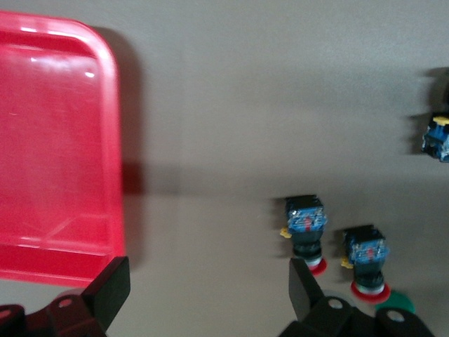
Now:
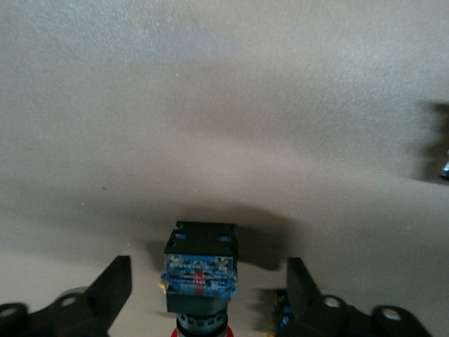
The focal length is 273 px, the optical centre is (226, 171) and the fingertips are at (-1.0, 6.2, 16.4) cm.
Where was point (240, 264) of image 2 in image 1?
[326, 210]
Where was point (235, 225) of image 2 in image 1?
[316, 194]
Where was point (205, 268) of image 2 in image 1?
[310, 215]
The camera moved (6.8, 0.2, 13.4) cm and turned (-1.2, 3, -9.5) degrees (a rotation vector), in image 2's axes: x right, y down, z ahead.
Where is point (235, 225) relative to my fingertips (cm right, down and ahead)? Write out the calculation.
In image 1: (316, 194)
Lens distortion: small
Without the rotation = (316, 194) rotated by (1.2, -3, 9.5) degrees = (296, 201)
Disparity in x = 296 - 235 = 61 px
Pixels from centre = 296 - 226 = 70 px
Depth = (focal length * move right - pixels from centre * move ahead) / disparity = (273 * 6.8 - 70 * 13.4) / 61 = (1856.4 - 938) / 61 = 918.4 / 61 = 15.1 cm
Right of the camera = (x - centre x) * depth / focal length = (235 - 226) * 15.1 / 273 = 0.5 cm
Down from the camera = (y - centre y) * depth / focal length = (225 - 171) * 15.1 / 273 = 3.0 cm
Offset = (right, down, depth) - fingertips = (0.5, 3.0, 15.1) - (-1.0, 6.2, 16.4) = (1.5, -3.2, -1.3) cm
Is that point where the fingertips would close? no
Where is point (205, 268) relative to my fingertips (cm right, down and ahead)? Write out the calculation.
In image 1: (310, 215)
Lens distortion: small
Without the rotation = (310, 215) rotated by (1.2, -3, 9.5) degrees = (287, 220)
Disparity in x = 287 - 205 = 82 px
Pixels from centre = 287 - 226 = 61 px
Depth = (focal length * move right - pixels from centre * move ahead) / disparity = (273 * 6.8 - 61 * 13.4) / 82 = (1856.4 - 817.4) / 82 = 1039 / 82 = 12.7 cm
Right of the camera = (x - centre x) * depth / focal length = (205 - 226) * 12.7 / 273 = -1.0 cm
Down from the camera = (y - centre y) * depth / focal length = (268 - 171) * 12.7 / 273 = 4.5 cm
Offset = (right, down, depth) - fingertips = (-1.0, 4.5, 12.7) - (-1.0, 6.2, 16.4) = (0.0, -1.7, -3.7) cm
Is that point where the fingertips would close? no
